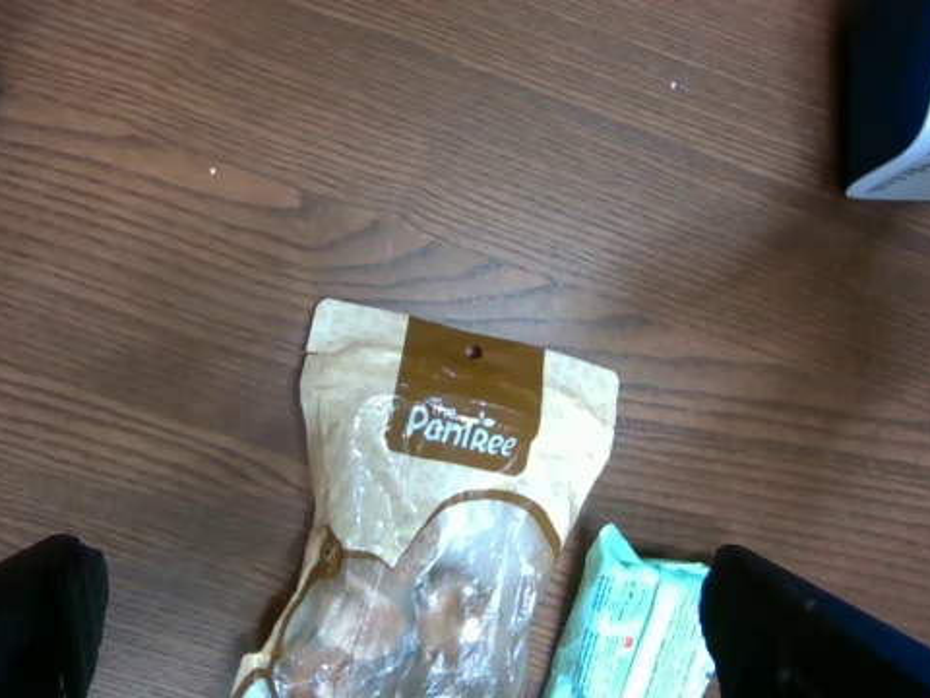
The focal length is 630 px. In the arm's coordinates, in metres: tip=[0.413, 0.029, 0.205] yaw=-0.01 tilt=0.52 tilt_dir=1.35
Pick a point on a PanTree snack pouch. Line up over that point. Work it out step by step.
PanTree snack pouch: pixel (452, 483)
Where the gripper would land: (344, 447)
Gap right in the image: about 0.049 m
Gap up in the image: about -0.017 m
Image right, in the arm's axes = (cos(yaw), sin(yaw)) = (cos(-0.01), sin(-0.01)) = (1.000, -0.010)
Image up, in the arm's axes = (-sin(yaw), cos(yaw)) = (0.010, 1.000)
Move = gap right * image right + gap up * image up = 0.049 * (1.000, -0.010) + (-0.017) * (0.010, 1.000) = (0.049, -0.017) m
Target = tip + move = (0.413, 0.029) + (0.049, -0.017) = (0.462, 0.012) m
Length of the move = sqrt(0.049^2 + (-0.017)^2) = 0.052 m
Lined up before moving (within 0.02 m)? 0.052 >= 0.02, so no
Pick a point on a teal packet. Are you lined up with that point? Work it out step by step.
Teal packet: pixel (640, 619)
Where the gripper would land: (344, 447)
Gap right in the image: about 0.137 m
Gap up in the image: about -0.079 m
Image right, in the arm's axes = (cos(yaw), sin(yaw)) = (cos(-0.01), sin(-0.01)) = (1.000, -0.010)
Image up, in the arm's axes = (-sin(yaw), cos(yaw)) = (0.010, 1.000)
Move = gap right * image right + gap up * image up = 0.137 * (1.000, -0.010) + (-0.079) * (0.010, 1.000) = (0.136, -0.080) m
Target = tip + move = (0.413, 0.029) + (0.136, -0.080) = (0.549, -0.051) m
Length of the move = sqrt(0.136^2 + (-0.080)^2) = 0.158 m
Lined up (within 0.02 m)? 0.158 >= 0.02, so no
